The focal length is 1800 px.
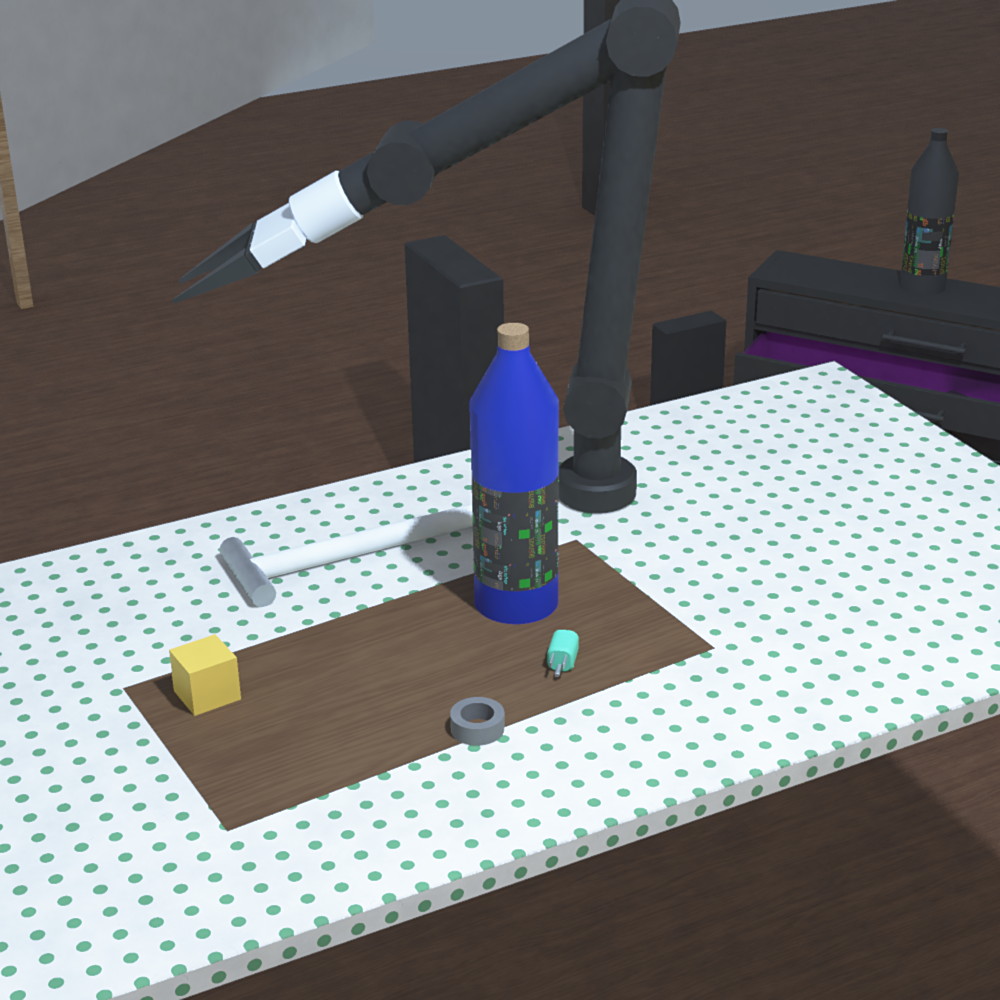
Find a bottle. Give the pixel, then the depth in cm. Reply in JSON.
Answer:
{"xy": [515, 485], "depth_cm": 176.5}

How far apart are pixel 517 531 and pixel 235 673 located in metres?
0.31

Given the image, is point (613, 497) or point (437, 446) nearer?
point (613, 497)

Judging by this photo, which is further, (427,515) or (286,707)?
(427,515)

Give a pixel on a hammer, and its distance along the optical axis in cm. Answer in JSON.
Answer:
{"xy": [332, 550], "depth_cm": 194.2}

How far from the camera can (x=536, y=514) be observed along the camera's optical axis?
178.7 centimetres

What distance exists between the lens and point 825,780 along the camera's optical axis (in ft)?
9.53

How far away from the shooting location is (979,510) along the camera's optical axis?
2.04 meters

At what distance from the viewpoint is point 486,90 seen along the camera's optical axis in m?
1.88

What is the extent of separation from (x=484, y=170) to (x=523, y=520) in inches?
153.02

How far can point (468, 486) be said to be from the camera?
210.3 cm

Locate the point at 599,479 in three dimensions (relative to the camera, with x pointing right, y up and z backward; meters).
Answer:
(0.113, 0.023, -2.038)

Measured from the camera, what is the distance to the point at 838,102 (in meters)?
6.08

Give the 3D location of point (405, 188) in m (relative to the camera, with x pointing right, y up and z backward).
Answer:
(-0.101, 0.333, -1.919)

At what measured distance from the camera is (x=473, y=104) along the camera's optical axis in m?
1.88

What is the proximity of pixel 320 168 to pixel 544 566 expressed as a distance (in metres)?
3.95

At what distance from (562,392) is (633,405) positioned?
17.6cm

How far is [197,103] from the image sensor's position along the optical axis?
19.441 ft
